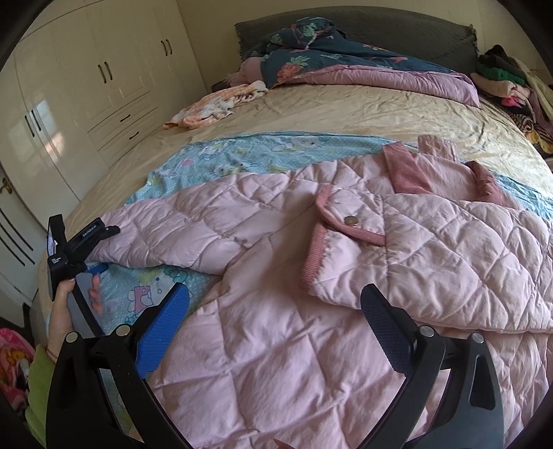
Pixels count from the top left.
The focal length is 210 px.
The estimated depth of the spot at pixel 213,237 from the camera is 24.5 centimeters.
The vector from the spot at pixel 335,395 to the spot at pixel 262,309 has a length of 10.2 centimeters.
Comparing the spot at pixel 335,395 and the spot at pixel 282,58, the more distant object is the spot at pixel 282,58.
From the lens, the spot at pixel 262,309 is about 18.4 centimeters away.
